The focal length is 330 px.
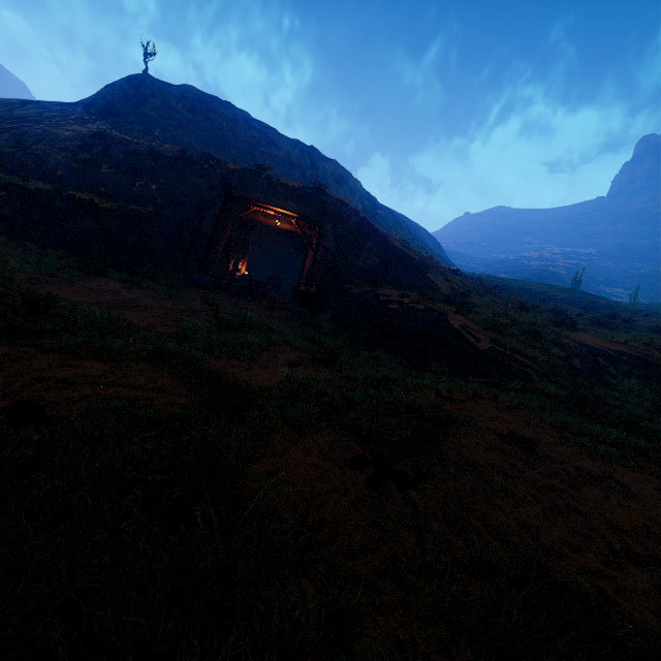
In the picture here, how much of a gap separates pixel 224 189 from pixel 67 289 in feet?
47.2

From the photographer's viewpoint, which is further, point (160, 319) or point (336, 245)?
point (336, 245)

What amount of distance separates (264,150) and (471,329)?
4247cm

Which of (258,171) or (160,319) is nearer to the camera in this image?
(160,319)

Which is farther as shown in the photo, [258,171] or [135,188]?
[258,171]

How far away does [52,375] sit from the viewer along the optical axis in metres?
2.88

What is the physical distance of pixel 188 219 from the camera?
18.2 m

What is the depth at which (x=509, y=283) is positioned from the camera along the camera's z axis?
49812 mm

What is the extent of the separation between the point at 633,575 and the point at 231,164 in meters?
24.0

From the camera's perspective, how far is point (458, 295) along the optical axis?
58.5 ft

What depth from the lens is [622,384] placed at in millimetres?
11219

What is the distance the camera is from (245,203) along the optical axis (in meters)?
16.2

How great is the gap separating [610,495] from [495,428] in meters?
1.57

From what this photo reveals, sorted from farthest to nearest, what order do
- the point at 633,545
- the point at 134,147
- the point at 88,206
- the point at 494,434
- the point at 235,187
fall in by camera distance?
the point at 134,147
the point at 235,187
the point at 88,206
the point at 494,434
the point at 633,545

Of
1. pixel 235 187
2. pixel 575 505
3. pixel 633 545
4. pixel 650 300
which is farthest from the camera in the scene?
pixel 650 300

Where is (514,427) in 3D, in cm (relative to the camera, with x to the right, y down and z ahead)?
(301, 158, 539)

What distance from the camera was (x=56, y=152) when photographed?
61.3ft

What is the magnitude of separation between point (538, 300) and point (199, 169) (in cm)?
3623

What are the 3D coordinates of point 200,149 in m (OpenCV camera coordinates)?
(-13.97, -19.54, 35.62)

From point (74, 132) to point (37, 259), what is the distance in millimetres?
19485

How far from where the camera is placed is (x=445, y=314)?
37.9ft

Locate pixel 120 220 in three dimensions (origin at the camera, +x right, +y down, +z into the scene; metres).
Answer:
(-8.83, -4.62, 13.89)

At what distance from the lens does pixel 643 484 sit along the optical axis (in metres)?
4.36
